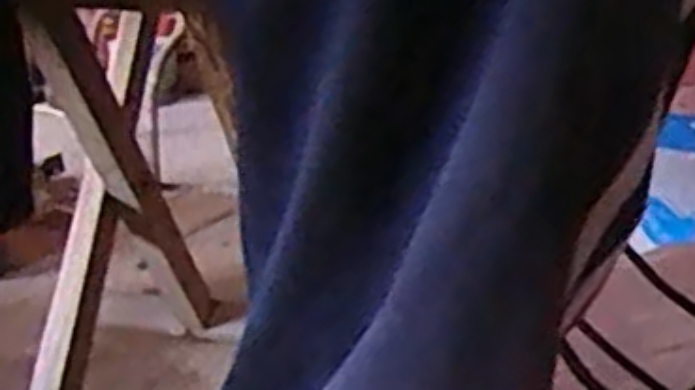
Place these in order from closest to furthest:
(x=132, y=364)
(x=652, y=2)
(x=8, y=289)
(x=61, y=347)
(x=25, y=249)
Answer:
(x=652, y=2) → (x=61, y=347) → (x=132, y=364) → (x=8, y=289) → (x=25, y=249)

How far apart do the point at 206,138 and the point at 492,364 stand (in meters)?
0.81

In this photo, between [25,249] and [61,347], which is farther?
[25,249]

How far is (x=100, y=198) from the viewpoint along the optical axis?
703 millimetres

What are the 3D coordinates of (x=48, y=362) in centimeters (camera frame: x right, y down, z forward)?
(-18.5, 10.4, 67.2)

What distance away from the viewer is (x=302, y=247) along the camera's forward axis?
1.081ft

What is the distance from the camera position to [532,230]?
27.4cm

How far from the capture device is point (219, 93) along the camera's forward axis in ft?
1.91

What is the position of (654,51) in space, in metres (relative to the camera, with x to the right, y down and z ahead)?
(0.073, -0.034, 0.258)

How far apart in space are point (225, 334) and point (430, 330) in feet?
1.96

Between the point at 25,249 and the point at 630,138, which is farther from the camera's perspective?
the point at 25,249

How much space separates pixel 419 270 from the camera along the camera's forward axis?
27.4 centimetres

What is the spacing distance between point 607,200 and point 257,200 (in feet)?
0.40

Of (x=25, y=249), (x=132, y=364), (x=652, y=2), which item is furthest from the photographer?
(x=25, y=249)

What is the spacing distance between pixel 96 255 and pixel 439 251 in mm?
457

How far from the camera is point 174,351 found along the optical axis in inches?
33.51

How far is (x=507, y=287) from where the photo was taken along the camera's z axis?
0.28 m

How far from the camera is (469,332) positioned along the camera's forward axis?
0.28 meters

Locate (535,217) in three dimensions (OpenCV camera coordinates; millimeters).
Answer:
(47, 6, 274)

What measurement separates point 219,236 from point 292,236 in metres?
0.78

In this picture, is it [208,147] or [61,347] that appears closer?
[61,347]

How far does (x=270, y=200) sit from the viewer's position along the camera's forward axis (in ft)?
1.11

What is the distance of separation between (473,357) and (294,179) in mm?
80
